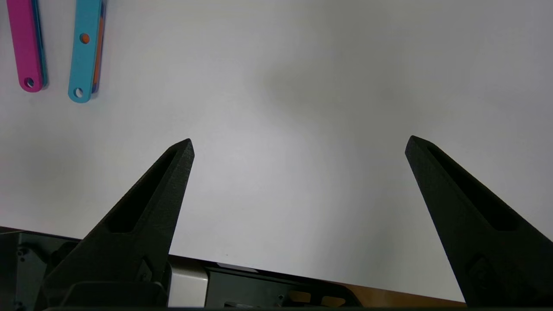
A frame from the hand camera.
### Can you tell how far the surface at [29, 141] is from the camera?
28.5 cm

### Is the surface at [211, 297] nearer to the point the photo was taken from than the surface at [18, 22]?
no

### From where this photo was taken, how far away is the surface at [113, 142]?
28.5 cm

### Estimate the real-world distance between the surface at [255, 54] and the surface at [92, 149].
19.3 cm

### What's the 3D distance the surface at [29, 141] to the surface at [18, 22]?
11.2 cm

